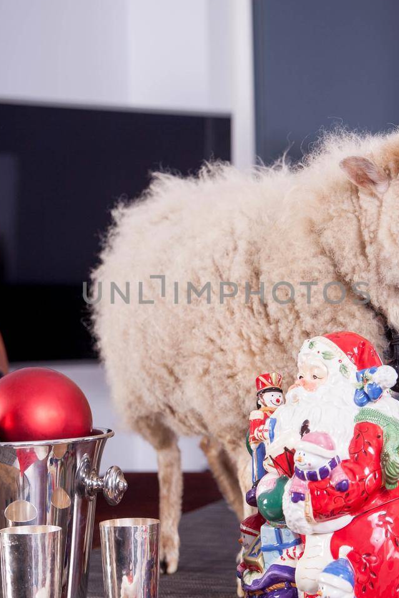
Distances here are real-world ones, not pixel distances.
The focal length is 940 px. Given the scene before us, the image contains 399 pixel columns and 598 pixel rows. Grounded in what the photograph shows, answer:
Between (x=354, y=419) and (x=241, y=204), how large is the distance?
0.49 m

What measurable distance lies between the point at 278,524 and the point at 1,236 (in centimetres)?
235

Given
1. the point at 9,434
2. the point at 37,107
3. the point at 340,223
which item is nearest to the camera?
the point at 9,434

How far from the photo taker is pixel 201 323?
1.05 m

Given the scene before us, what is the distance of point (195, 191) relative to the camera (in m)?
1.22

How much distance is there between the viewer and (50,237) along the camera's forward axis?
9.91 feet

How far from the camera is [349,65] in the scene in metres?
3.37

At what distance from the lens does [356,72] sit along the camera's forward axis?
133 inches

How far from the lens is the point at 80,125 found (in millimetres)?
3039

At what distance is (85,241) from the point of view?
3.07 meters

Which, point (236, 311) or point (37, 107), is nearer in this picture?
point (236, 311)

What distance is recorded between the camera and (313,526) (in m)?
0.65

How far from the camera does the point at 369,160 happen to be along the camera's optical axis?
0.98 m

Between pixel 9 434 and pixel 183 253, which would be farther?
pixel 183 253

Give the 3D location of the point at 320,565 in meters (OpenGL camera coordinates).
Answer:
(0.08, -0.19, -0.66)

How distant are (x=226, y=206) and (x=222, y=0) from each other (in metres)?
2.50

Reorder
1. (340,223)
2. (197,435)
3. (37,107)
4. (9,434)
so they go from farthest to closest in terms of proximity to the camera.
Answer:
(37,107) → (197,435) → (340,223) → (9,434)

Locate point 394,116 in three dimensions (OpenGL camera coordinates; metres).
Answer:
(0.70, 0.66, -3.35)

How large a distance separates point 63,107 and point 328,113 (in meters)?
1.00

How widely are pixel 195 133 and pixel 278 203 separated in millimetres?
2218

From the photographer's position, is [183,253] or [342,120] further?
[342,120]

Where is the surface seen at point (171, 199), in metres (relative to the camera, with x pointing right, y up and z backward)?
(-0.04, 0.13, -1.22)

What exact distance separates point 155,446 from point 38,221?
1859mm
